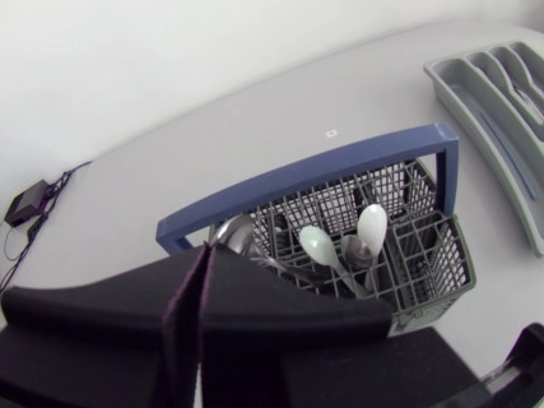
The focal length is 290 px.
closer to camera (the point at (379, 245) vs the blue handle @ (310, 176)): the blue handle @ (310, 176)
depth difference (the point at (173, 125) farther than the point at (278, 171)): 0.533 m
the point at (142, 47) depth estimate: 0.552 m
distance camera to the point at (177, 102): 0.687 m
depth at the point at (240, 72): 0.650 m
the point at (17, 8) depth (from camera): 0.363 m
